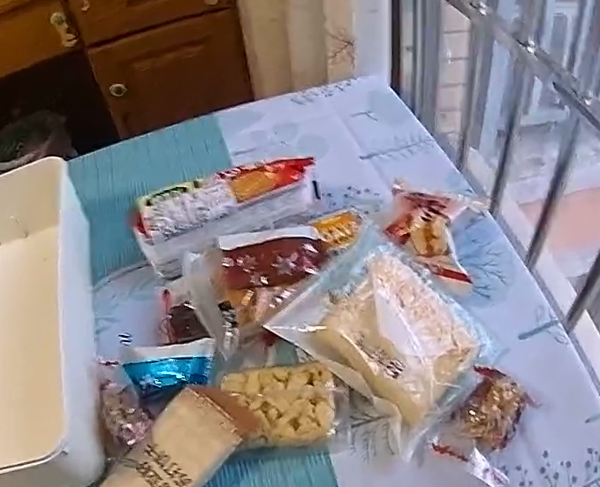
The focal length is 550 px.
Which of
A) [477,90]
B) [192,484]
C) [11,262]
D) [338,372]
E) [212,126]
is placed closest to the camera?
[192,484]

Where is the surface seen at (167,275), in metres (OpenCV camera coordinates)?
(-0.115, 0.027, 0.460)

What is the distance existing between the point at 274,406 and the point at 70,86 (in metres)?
1.395

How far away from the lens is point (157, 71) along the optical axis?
1134 mm

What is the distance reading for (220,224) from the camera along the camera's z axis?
44.6 cm

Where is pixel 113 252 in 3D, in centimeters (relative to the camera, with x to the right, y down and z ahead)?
(-17.6, 0.5, 49.2)

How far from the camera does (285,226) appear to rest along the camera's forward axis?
0.472m

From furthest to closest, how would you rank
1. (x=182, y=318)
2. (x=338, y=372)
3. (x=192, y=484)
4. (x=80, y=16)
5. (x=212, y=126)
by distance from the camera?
1. (x=80, y=16)
2. (x=212, y=126)
3. (x=182, y=318)
4. (x=338, y=372)
5. (x=192, y=484)

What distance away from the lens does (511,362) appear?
1.266 ft

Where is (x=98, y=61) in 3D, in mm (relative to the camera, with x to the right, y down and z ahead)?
(-417, -410, 1068)

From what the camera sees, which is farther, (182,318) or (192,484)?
(182,318)

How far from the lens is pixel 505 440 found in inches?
13.52

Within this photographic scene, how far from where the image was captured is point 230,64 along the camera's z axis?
117.8 centimetres

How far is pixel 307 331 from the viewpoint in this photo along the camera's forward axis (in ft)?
1.183

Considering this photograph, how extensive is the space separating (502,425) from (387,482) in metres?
0.090

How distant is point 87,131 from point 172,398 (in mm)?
1334

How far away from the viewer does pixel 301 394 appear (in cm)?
35.5

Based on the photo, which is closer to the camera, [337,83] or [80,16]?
[337,83]

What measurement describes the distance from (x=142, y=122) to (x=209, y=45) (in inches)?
9.70

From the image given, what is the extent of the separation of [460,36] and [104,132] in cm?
107.1

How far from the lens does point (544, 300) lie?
1.381ft

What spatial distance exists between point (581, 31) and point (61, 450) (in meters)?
0.659
